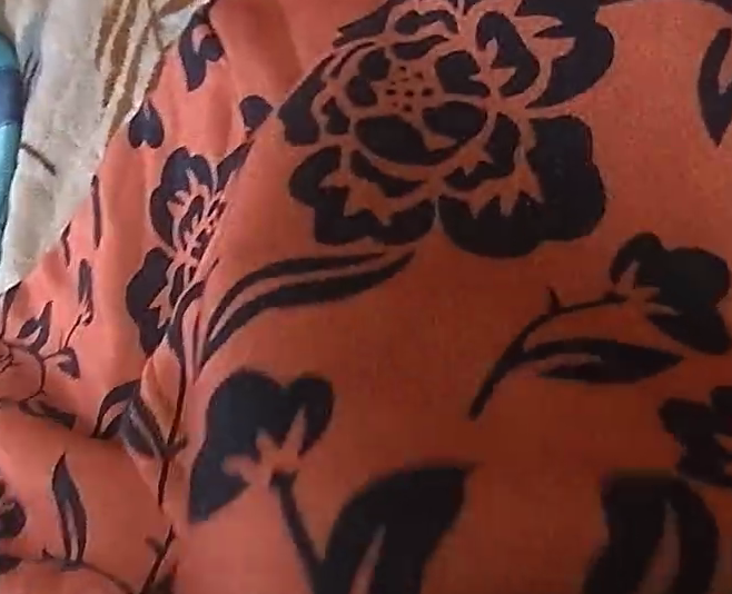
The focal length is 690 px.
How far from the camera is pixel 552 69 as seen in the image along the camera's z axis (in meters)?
0.118

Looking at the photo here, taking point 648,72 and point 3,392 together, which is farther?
point 3,392

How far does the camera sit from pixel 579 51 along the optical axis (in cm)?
11.5

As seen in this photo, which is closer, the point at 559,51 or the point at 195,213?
the point at 559,51

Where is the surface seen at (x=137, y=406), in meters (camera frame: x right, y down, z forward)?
(-0.064, 0.031, 0.183)

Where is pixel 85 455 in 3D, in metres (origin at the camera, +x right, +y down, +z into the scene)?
(-0.081, 0.047, 0.184)

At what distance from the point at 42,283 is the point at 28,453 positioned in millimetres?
91

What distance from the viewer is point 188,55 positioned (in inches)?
7.51

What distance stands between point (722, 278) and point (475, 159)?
48 mm

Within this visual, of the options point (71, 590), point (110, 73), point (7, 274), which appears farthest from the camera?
point (7, 274)

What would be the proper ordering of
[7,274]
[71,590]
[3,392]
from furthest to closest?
[7,274] → [3,392] → [71,590]

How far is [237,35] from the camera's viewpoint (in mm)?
175

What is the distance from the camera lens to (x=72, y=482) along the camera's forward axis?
18.0cm

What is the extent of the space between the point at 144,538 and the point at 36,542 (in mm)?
43

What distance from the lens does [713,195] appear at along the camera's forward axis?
0.325 ft

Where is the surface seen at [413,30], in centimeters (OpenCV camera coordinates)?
(1.2, -5.6, 13.8)

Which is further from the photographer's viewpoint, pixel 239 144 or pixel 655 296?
pixel 239 144

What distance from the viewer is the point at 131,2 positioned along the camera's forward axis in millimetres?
249

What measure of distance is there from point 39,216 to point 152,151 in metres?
0.098

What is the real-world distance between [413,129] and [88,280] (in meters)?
0.158

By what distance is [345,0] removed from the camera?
16.0 centimetres

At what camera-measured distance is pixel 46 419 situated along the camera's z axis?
206 mm

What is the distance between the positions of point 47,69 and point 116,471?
0.658 ft
